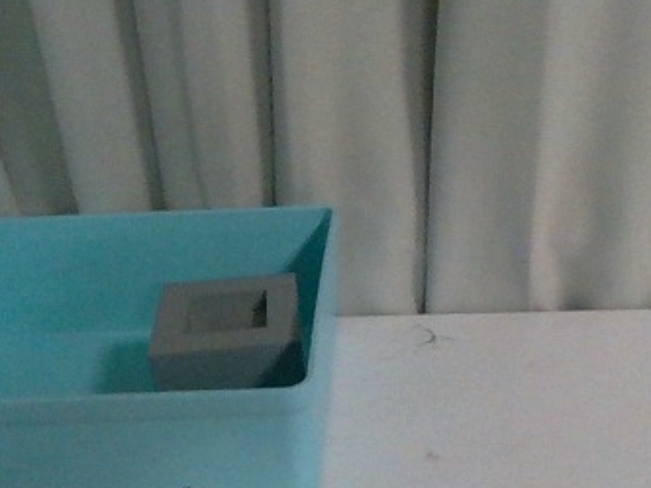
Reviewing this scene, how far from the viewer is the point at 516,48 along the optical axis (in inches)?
20.35

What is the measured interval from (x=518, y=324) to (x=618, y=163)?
0.475 feet

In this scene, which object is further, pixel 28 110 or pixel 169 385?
pixel 28 110

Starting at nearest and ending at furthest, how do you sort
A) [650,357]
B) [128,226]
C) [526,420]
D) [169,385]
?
[169,385] < [526,420] < [650,357] < [128,226]

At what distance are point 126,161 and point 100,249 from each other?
0.070m

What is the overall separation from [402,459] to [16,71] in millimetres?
382

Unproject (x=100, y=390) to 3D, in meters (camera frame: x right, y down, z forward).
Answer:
(-0.160, 0.106, 0.568)

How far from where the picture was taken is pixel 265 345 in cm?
45.7

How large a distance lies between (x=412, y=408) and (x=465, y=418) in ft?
0.122

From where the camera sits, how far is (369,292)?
2.070ft

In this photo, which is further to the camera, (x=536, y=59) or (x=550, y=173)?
(x=550, y=173)

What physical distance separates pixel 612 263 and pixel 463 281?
4.67 inches

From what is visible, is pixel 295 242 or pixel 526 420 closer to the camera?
pixel 526 420

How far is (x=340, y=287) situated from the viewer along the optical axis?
0.630m

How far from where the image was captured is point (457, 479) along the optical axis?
18.02 inches

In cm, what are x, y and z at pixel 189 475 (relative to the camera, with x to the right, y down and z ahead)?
(-7.2, 12.3, 41.1)

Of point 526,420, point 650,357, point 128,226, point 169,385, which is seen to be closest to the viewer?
point 169,385

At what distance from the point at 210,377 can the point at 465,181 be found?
0.237 meters

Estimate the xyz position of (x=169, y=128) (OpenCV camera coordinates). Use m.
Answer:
(-0.109, -0.081, 0.574)

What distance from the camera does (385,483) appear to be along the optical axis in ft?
1.509

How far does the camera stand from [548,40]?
513 millimetres

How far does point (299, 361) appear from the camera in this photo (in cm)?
46.4

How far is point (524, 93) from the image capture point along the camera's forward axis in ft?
1.744
